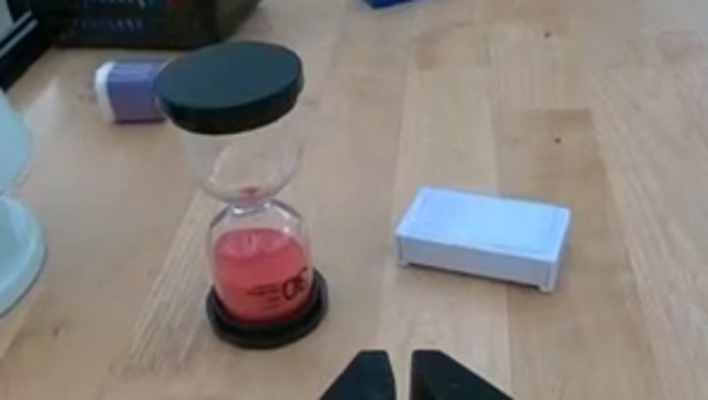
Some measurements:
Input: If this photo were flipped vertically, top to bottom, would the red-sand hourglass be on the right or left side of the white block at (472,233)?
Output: Left.
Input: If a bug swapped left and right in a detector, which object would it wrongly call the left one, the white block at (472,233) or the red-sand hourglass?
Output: The white block.
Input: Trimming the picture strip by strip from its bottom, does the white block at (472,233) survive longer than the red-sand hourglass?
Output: No.
